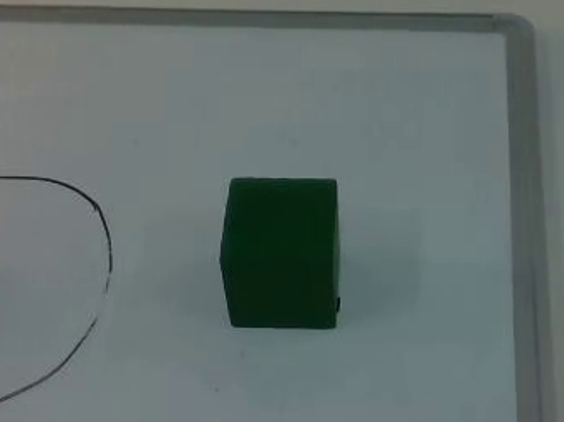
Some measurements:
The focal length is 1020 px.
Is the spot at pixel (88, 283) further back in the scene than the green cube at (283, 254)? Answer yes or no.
yes
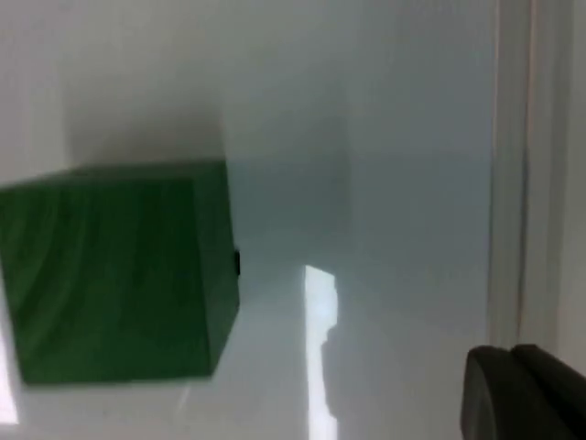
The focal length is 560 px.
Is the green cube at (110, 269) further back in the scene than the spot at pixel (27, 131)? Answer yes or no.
no
